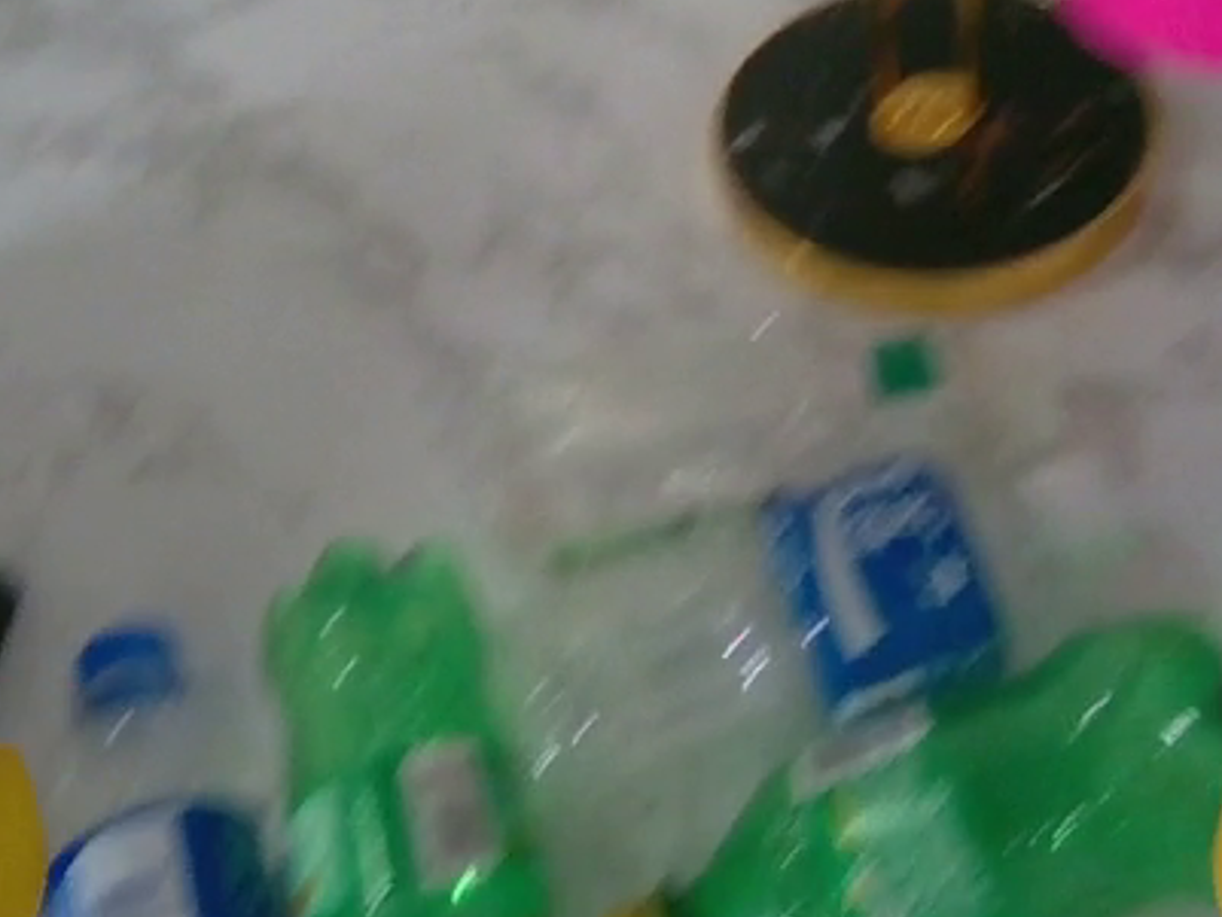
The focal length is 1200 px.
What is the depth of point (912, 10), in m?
0.458
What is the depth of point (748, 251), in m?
0.432
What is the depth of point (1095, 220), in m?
0.384
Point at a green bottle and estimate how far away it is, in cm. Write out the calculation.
Pixel: (415, 866)
Endpoints: (292, 823), (516, 796)
Size in pixels = √((516 − 292)² + (823 − 796)²) = 226 px
True size ≈ 5.4 cm
Distance = focal length × true size ÷ size in pixels = 1200 × 5.4 ÷ 226 = 28.7 cm
